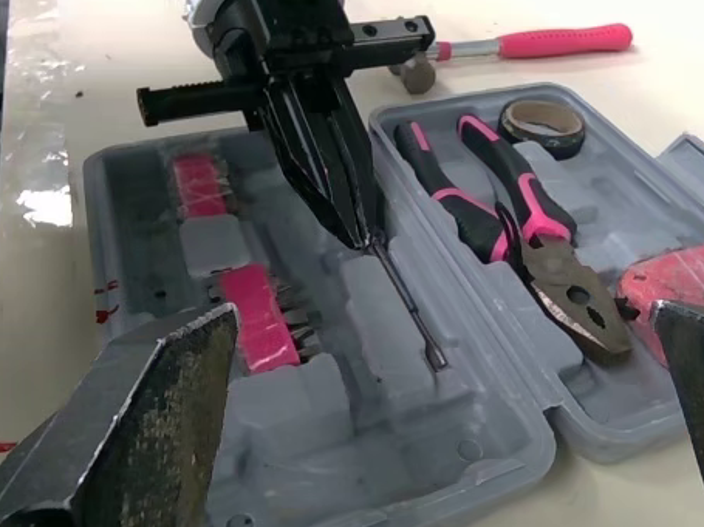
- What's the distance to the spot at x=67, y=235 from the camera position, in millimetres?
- 259 millimetres
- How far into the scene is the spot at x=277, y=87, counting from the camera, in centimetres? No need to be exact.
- 23 centimetres
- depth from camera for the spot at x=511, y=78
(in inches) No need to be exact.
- 14 inches
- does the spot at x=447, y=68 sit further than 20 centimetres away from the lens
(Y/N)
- Y
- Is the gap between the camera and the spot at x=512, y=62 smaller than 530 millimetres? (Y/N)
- Y
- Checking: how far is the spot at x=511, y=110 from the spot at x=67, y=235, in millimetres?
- 213 millimetres
